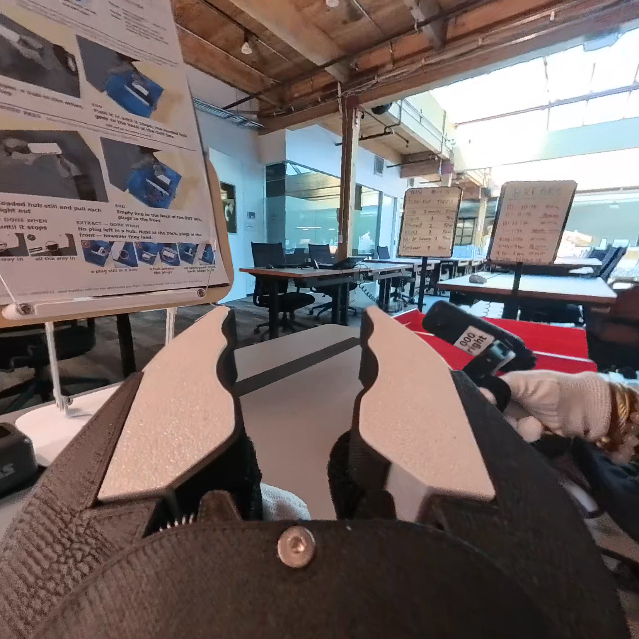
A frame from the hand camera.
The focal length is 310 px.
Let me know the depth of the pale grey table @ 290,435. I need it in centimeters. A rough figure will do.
Close to 38 cm.
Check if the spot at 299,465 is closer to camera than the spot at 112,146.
yes
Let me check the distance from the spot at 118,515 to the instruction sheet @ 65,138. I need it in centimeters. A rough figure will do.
Somewhere around 45 cm.
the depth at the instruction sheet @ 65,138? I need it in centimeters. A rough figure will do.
I'd estimate 34 cm.
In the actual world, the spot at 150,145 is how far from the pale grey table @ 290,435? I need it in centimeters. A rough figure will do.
Estimated: 42 cm.
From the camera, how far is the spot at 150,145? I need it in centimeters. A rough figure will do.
Close to 41 cm.
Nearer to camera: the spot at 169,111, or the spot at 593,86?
That's the spot at 169,111.
